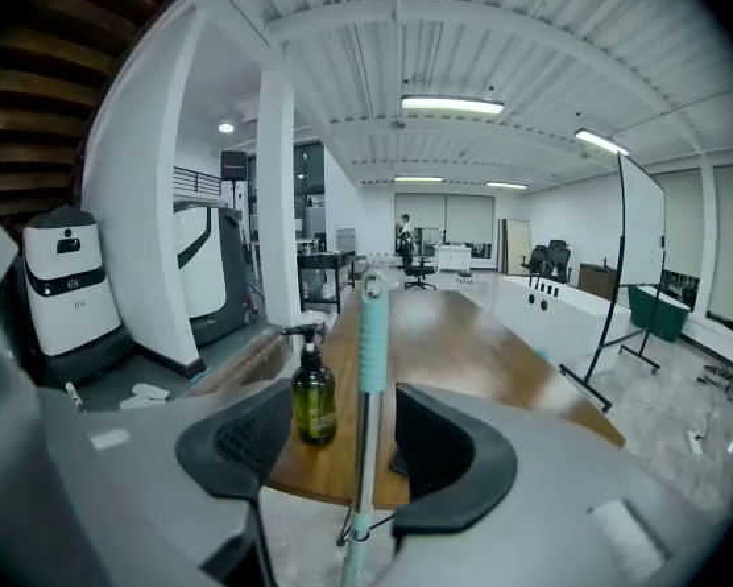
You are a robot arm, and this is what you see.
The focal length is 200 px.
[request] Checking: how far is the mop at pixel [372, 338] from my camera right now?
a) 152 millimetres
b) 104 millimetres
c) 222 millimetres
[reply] a
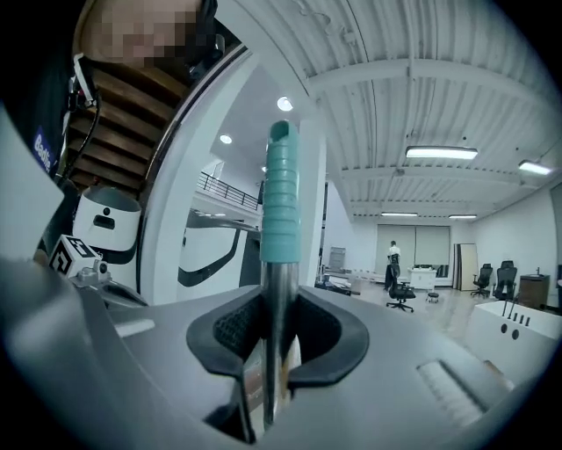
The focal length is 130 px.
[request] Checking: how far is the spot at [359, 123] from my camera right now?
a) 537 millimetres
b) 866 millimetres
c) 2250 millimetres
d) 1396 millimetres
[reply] d
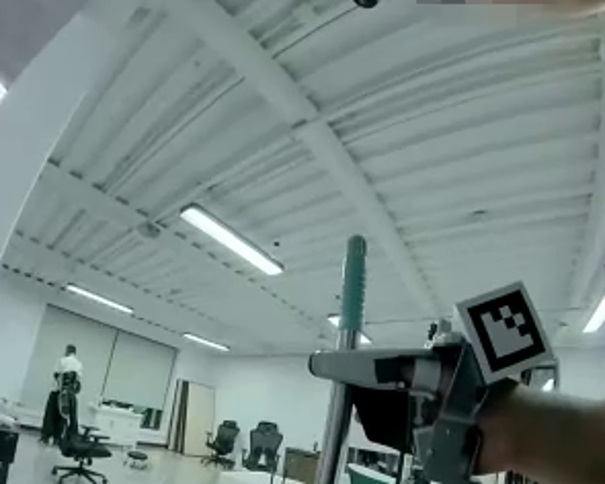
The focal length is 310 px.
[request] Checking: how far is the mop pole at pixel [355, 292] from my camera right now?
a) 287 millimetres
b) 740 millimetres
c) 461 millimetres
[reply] a
